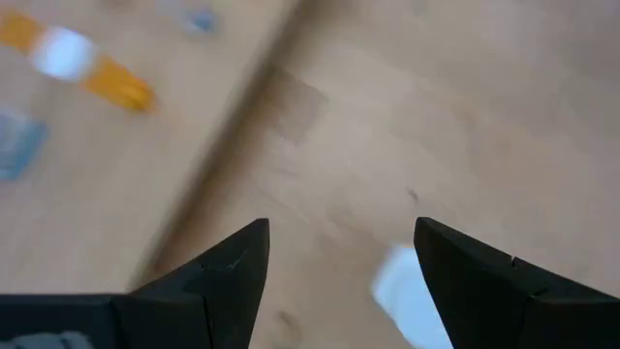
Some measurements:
In camera coordinates, the point at (569, 101) has a depth of 0.23m.
In camera coordinates, the point at (207, 74) has a depth of 0.22m.
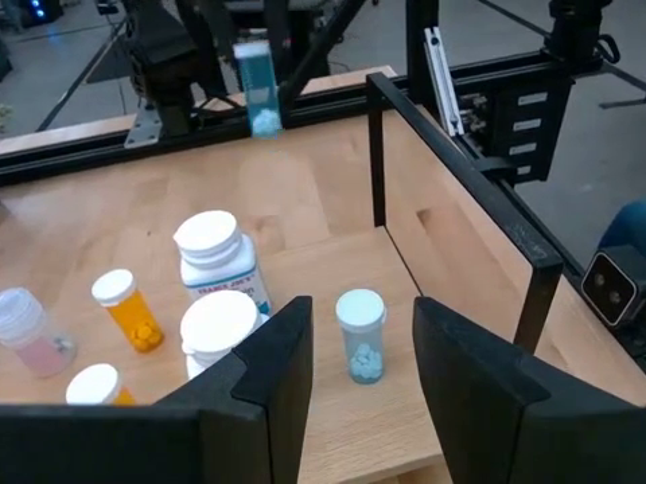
In camera coordinates, the point at (74, 160) has a depth of 0.63m.
In camera coordinates, the point at (569, 326) has a depth of 0.34m.
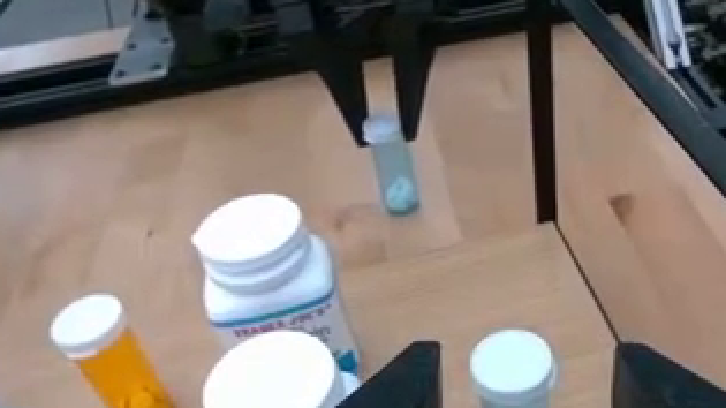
In camera coordinates, the point at (238, 220) has a depth of 0.29m.
In camera coordinates, the point at (21, 222) has a depth of 0.56m.
